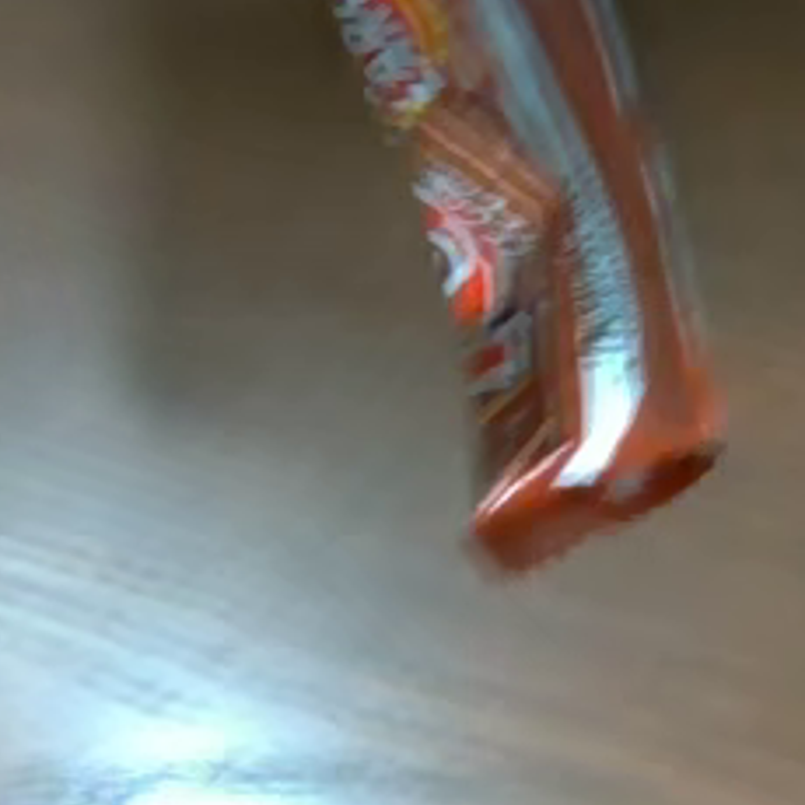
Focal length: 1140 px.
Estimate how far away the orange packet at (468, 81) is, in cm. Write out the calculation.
Real size: about 4.3 cm
Endpoints: (377, 106), (621, 41)
Apparent size = sqrt((621 - 377)^2 + (106 - 41)^2) = 253 px
Distance = focal length * real size / apparent size = 1140 * 4.3 / 253 = 19.4 cm
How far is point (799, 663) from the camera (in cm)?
21.9
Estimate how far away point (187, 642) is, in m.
0.20
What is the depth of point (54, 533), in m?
0.20
